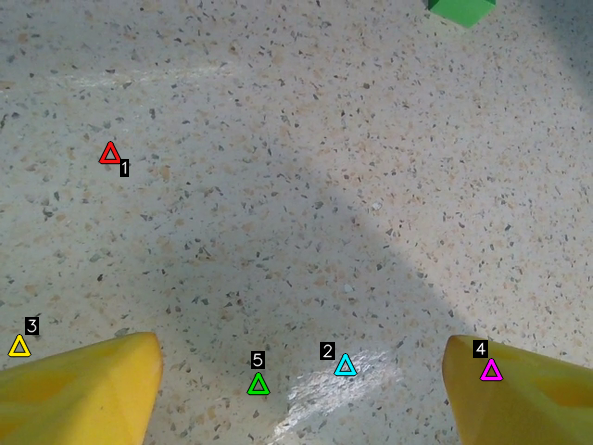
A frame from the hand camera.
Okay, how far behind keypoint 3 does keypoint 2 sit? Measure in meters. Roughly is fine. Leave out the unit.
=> 0.04
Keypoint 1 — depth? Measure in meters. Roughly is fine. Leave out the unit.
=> 0.13
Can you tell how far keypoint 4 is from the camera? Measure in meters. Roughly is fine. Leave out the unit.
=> 0.07
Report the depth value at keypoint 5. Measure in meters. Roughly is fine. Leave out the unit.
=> 0.14
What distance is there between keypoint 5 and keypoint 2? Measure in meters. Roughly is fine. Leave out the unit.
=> 0.04
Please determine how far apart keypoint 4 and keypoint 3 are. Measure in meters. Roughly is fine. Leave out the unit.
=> 0.13
